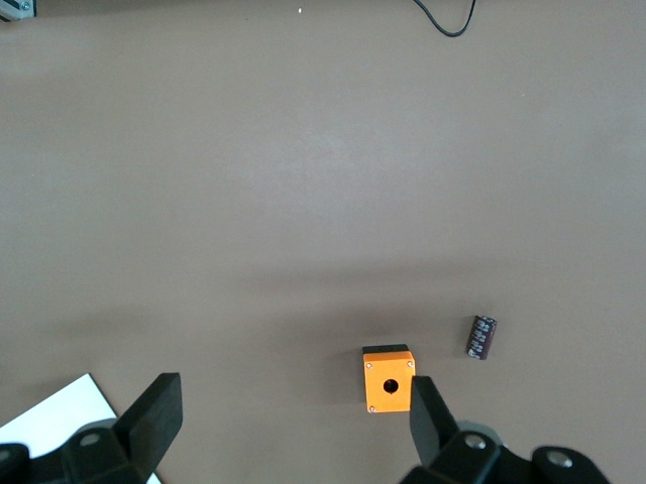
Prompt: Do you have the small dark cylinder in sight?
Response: yes

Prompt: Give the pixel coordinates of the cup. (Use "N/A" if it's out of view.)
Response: N/A

